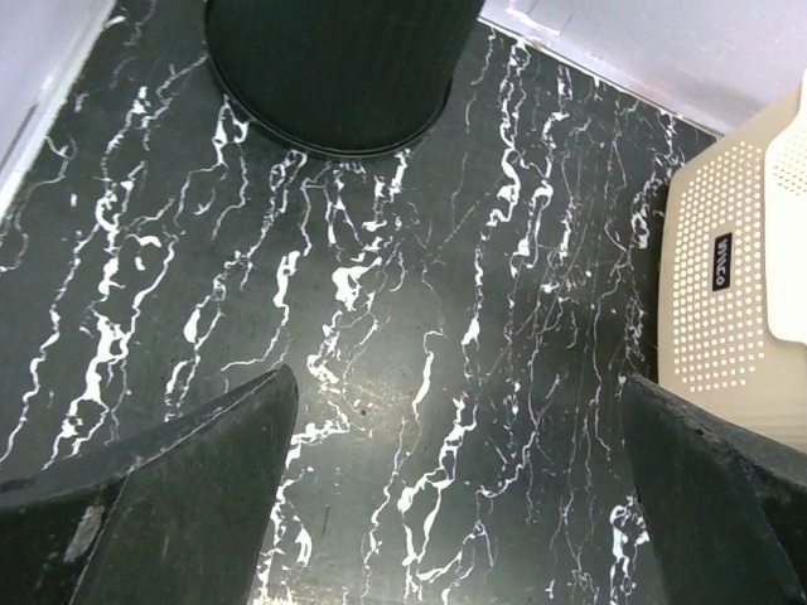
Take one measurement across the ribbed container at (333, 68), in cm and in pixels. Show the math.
Physical span ≈ 20.4 cm
Edges: (220, 78), (450, 78)
Apparent span = 450 − 220 = 230 px
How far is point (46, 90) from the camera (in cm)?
42.9
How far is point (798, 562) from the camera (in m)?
0.068
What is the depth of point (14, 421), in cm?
37.6
